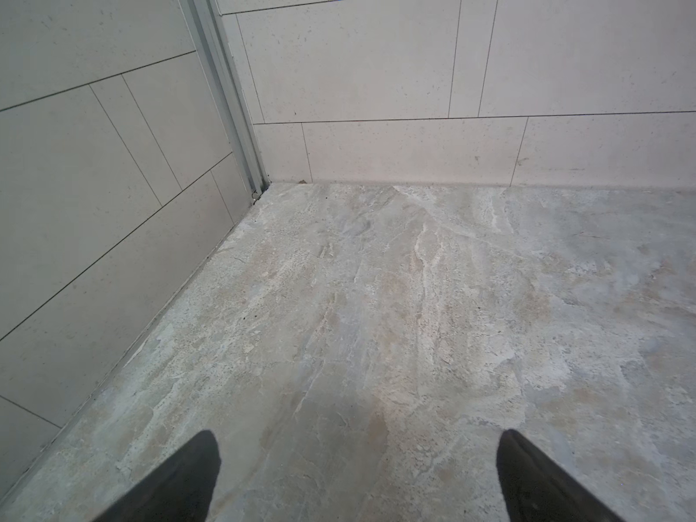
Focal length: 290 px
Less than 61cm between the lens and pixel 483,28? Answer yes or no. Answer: yes
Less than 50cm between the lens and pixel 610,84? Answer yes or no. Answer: yes
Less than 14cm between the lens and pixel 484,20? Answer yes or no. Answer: no
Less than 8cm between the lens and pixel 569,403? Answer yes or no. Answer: no
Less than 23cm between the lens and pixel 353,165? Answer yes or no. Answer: no
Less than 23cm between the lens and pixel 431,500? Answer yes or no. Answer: yes
